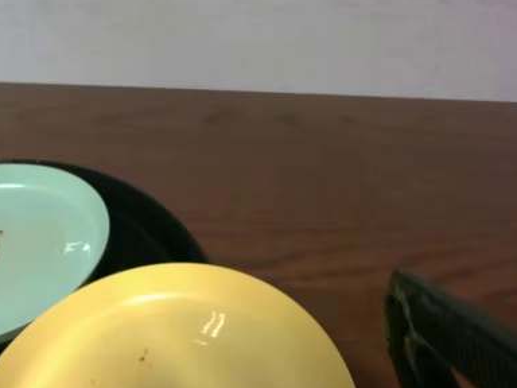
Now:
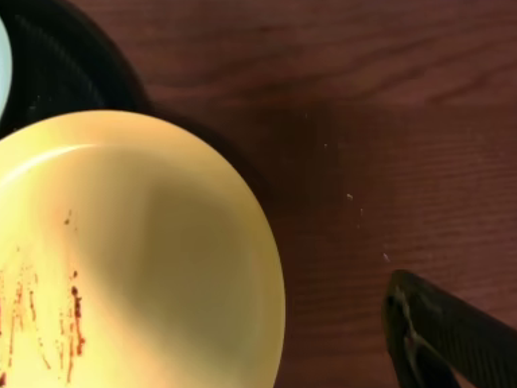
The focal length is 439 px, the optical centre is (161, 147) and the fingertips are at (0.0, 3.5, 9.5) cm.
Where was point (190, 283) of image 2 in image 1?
out of view
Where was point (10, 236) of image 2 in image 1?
[86, 369]
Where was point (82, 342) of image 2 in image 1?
out of view
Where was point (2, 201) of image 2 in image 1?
[83, 335]
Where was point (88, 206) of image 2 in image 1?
[163, 347]
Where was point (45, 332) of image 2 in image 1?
out of view
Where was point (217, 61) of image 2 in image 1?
[278, 251]
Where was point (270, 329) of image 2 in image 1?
out of view
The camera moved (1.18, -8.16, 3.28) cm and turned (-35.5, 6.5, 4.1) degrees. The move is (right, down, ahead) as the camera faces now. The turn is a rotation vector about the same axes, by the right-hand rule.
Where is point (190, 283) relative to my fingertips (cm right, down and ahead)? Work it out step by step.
Same point in image 1: out of view, so can't triangulate
Depth ≈ 21.0 cm
Right of the camera = (x - centre x) · depth / focal length = (190 - 161) · 21.0 / 439 = 1.4 cm
Down from the camera = (y - centre y) · depth / focal length = (283 - 147) · 21.0 / 439 = 6.5 cm
Offset = (right, down, depth) - fingertips = (1.4, 6.5, 21.0) - (0.0, 3.5, 9.5) = (1.4, 3.0, 11.5) cm
Between the fingers? no
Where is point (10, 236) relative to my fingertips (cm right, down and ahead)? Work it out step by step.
Same point in image 1: (86, 369)
Lens distortion: small
With the camera's turn undone = (86, 369) rotated by (35.5, -6.5, -4.1) degrees = (48, 88)
Shift in y = 88 - 236 = -148 px
Pixels from centre = 88 - 147 = -59 px
Depth = (focal length · move down - pixels from centre · move ahead) / shift = (439 · (-8.16) - (-59) · 3.28) / (-148) = (-3582.24 - (-193.52)) / (-148) = -3388.72 / (-148) = 22.9 cm
Right of the camera = (x - centre x) · depth / focal length = (10 - 161) · 22.9 / 439 = -7.9 cm
Down from the camera = (y - centre y) · depth / focal length = (236 - 147) · 22.9 / 439 = 4.6 cm
Offset = (right, down, depth) - fingertips = (-7.9, 4.6, 22.9) - (0.0, 3.5, 9.5) = (-7.9, 1.1, 13.4) cm
Between the fingers? no
